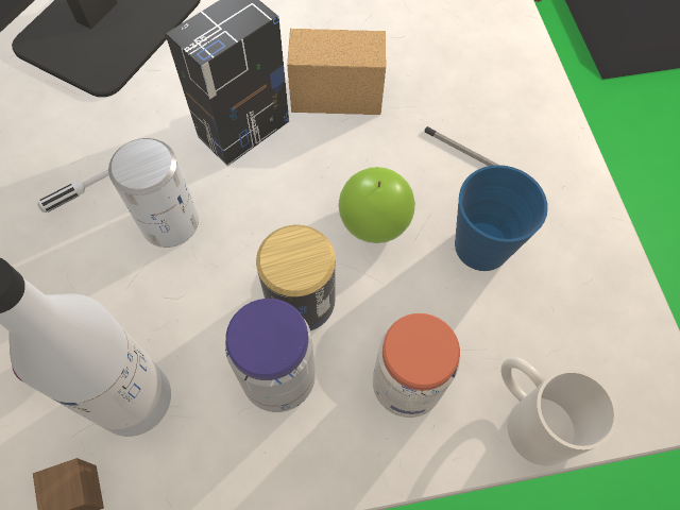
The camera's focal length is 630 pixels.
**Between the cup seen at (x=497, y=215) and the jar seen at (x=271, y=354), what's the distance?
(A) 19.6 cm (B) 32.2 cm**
B

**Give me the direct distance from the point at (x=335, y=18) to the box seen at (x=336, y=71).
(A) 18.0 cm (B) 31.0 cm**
A

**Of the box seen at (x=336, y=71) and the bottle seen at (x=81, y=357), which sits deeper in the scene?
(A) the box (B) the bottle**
A

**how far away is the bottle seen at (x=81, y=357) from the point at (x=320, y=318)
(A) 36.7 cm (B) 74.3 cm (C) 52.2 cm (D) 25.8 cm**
D

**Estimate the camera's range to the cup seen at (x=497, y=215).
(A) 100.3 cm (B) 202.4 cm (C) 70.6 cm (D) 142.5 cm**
C

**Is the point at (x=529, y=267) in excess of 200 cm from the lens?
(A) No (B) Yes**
A

